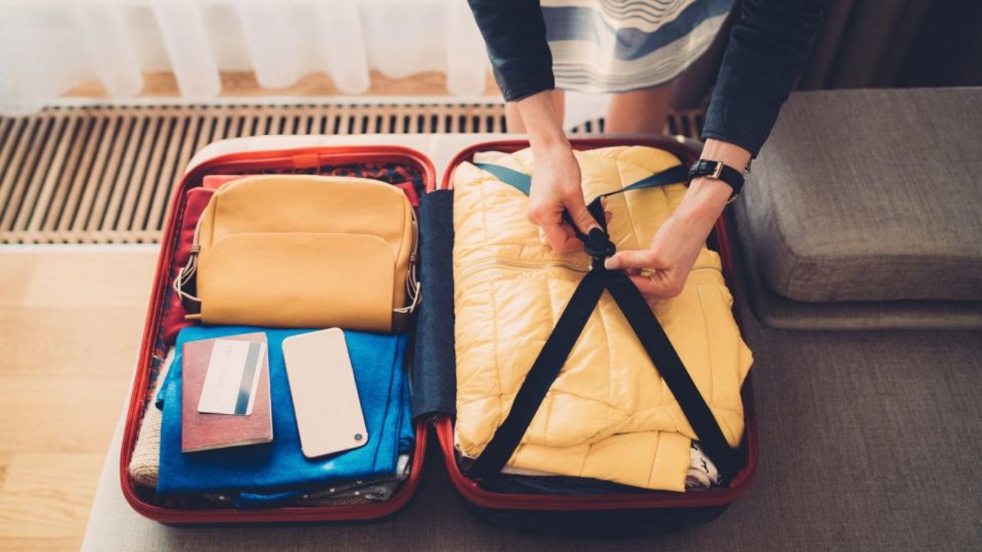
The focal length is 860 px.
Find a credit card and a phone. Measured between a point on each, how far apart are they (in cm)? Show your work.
Credit card: pixel (232, 377), depth ≈ 96.1 cm
Phone: pixel (324, 393), depth ≈ 96.2 cm
Offset in the image plane ≈ 10.4 cm
Depth offset = 96.2 − 96.1 = 0.1 cm
Total distance = √(offset in the image plane² + depth offset²) = √(10.4² + 0.1²) = 10.4 cm
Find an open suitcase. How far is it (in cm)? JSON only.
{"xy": [424, 369], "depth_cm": 99.5}
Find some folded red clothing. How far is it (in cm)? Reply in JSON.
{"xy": [182, 258], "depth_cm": 110.9}
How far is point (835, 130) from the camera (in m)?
1.163
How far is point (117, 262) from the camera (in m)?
1.429
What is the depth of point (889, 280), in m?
1.079
